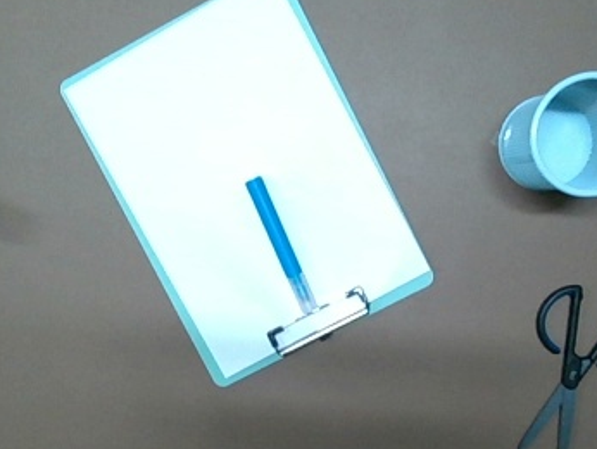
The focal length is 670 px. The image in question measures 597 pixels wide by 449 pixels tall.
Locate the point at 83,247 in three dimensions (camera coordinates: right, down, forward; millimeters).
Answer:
(-196, 22, 608)

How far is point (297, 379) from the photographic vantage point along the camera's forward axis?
1.979 feet

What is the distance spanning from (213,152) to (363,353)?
22.5cm

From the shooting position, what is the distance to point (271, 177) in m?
0.599

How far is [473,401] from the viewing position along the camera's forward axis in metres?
0.597

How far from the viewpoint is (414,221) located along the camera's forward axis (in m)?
0.597

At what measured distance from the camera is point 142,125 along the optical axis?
23.75 inches

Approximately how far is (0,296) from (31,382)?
8.6 centimetres

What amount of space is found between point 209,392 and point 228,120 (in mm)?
248

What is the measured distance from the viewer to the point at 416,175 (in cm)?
59.6

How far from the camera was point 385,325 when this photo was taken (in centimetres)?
59.9

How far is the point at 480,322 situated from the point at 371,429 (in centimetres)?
13.9

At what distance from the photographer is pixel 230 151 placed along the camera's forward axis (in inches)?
23.64

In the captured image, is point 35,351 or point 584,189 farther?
point 35,351

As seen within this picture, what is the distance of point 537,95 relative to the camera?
59.0cm

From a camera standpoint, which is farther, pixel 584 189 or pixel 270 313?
pixel 270 313

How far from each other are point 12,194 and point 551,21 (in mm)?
499

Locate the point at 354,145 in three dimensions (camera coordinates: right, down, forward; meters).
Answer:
(0.049, -0.068, 0.596)

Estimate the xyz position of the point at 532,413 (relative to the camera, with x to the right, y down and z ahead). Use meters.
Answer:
(0.213, 0.172, 0.595)

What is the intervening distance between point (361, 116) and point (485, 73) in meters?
0.113
